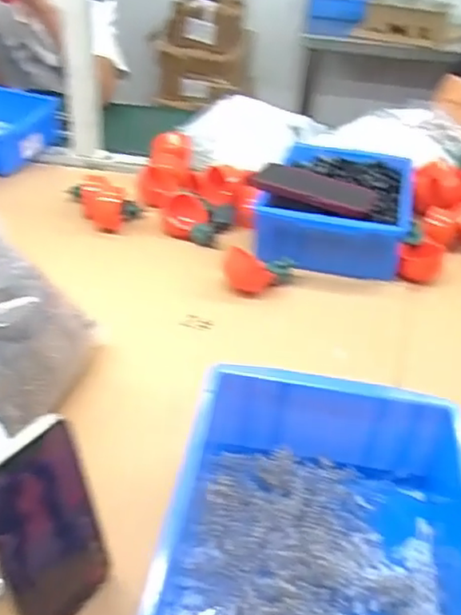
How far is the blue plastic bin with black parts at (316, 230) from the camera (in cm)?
92.2
